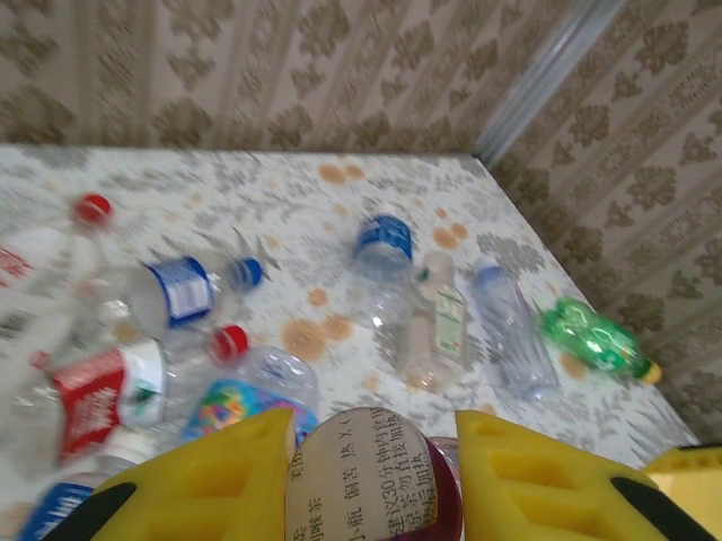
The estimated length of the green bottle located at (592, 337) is 16.4cm.
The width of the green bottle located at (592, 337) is 6.0cm.
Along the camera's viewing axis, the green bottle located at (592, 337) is 55.2cm out.
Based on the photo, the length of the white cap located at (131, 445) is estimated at 2.9cm.
